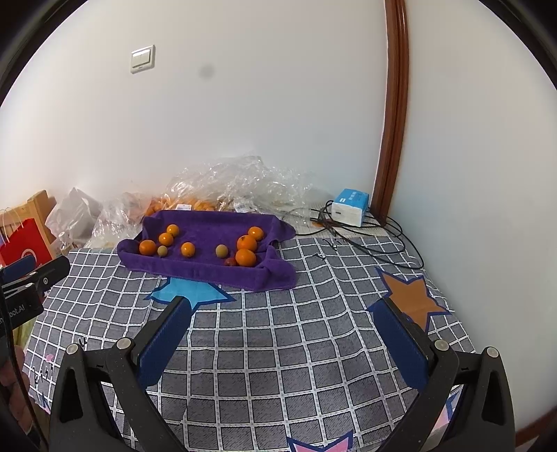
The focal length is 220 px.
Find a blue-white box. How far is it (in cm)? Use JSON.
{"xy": [348, 208], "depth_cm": 55.8}
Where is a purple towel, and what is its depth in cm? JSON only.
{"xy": [208, 229], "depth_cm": 51.9}
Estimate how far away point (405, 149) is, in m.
0.555
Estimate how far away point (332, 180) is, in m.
0.684
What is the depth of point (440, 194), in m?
0.423
